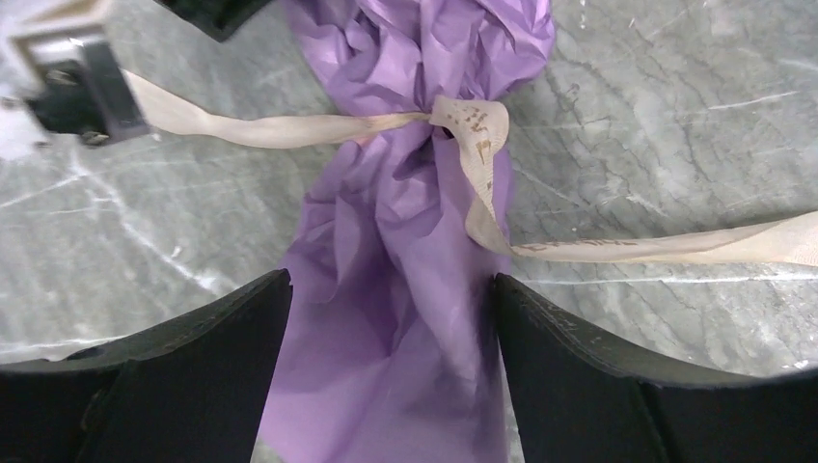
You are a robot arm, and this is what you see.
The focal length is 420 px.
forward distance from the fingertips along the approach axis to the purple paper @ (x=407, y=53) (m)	0.098
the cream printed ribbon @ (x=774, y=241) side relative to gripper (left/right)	right
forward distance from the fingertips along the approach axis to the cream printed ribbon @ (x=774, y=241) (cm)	2.6
